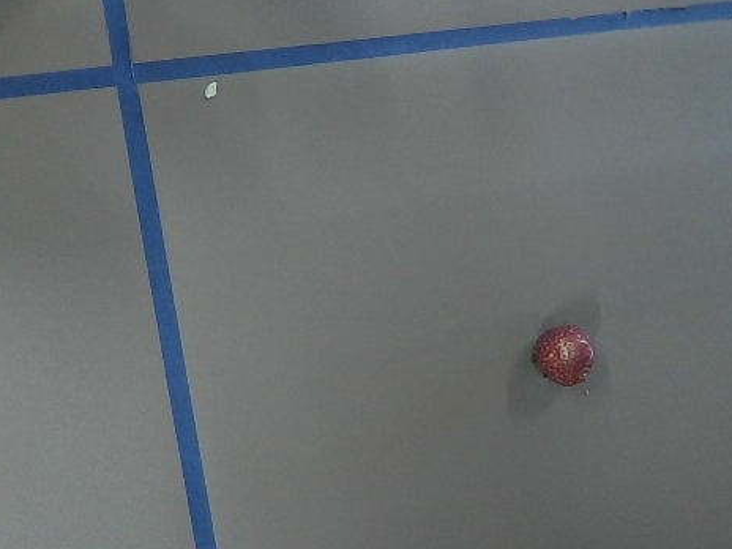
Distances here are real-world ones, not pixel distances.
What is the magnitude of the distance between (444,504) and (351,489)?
0.051m

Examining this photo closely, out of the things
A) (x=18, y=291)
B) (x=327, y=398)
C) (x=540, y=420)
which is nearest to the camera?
(x=18, y=291)

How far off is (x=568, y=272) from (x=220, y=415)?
0.198m

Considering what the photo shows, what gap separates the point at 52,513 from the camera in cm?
35.1

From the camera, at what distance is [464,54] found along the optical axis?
0.380 m

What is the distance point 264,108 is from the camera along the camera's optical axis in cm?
36.1

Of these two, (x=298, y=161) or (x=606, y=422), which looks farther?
(x=606, y=422)

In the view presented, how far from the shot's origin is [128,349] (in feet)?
1.161

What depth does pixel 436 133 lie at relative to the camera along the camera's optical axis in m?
0.379

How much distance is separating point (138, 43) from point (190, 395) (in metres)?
0.171

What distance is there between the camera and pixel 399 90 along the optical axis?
1.228 ft

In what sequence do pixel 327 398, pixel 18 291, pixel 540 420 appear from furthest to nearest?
1. pixel 540 420
2. pixel 327 398
3. pixel 18 291

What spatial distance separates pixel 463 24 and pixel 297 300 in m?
0.166

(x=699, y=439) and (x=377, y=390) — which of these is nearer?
(x=377, y=390)

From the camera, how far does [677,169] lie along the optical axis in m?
0.408

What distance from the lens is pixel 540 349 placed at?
1.250 ft

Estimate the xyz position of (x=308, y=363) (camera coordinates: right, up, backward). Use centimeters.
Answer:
(-2.9, -4.5, -37.2)

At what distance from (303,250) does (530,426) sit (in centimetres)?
15.6

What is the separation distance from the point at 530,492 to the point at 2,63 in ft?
1.121

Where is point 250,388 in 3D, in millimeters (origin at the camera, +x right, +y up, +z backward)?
(-58, -57, -367)

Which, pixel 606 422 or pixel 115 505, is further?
pixel 606 422

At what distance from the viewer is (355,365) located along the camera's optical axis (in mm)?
377

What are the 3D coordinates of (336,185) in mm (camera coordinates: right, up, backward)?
(-15, 45, -370)
